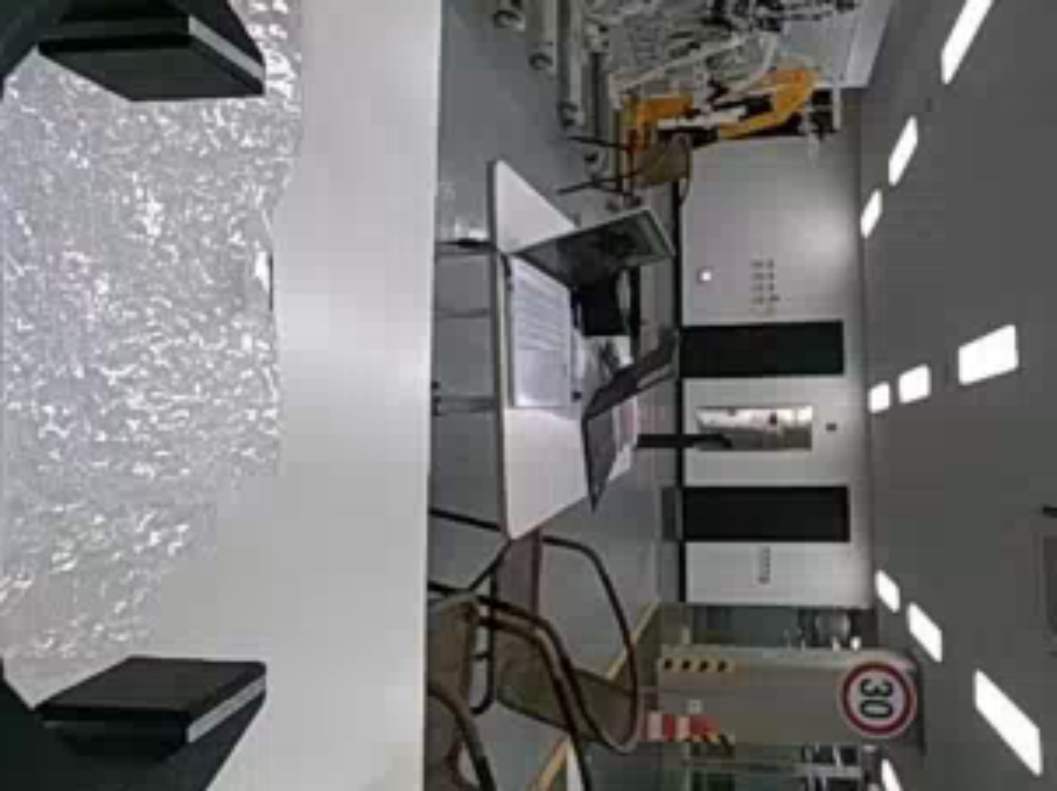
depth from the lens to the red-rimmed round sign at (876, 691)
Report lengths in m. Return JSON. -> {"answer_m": 4.446}
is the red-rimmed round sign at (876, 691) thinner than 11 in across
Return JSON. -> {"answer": false}
